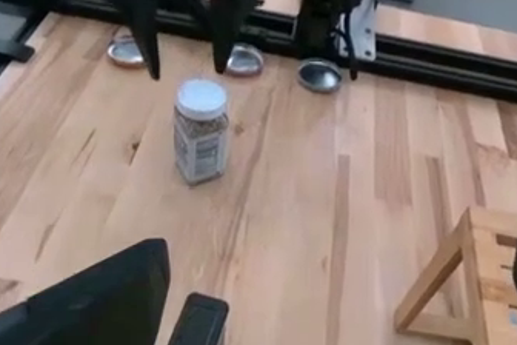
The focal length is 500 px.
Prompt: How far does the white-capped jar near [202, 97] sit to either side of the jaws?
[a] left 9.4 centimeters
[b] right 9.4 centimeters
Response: [a]

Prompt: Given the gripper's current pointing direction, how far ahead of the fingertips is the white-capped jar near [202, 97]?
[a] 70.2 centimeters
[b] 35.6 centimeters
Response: [b]

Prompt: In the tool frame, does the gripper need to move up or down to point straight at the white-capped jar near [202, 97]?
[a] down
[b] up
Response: [a]

